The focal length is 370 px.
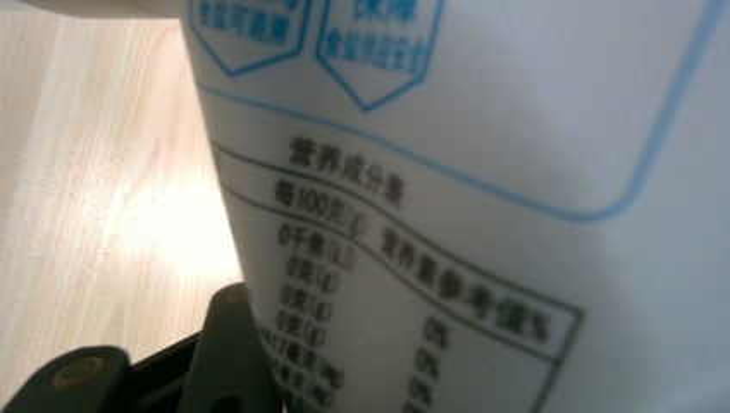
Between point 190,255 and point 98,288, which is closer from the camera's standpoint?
point 98,288

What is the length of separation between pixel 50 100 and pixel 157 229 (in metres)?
0.081

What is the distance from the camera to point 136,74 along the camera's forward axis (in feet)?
0.569

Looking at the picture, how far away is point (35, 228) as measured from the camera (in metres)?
0.127

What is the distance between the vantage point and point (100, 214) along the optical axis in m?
0.156

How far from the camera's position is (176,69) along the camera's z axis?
20.5cm

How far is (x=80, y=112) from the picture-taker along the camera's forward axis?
143mm

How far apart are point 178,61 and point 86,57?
0.064 m

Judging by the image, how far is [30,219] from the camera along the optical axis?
0.411 feet

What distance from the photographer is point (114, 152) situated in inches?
6.37

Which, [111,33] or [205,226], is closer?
[111,33]

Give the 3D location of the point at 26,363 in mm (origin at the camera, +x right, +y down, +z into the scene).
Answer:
(-115, 53, 127)

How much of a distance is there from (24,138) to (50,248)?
39mm

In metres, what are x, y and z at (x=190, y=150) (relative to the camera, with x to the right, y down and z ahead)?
(-0.104, -0.034, 0.223)

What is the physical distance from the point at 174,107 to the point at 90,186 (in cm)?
7.3

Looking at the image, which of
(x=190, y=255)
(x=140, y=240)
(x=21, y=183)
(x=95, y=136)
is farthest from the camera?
(x=190, y=255)

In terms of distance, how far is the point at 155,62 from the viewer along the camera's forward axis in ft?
0.614

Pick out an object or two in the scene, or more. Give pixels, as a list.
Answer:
- bag (482,214)
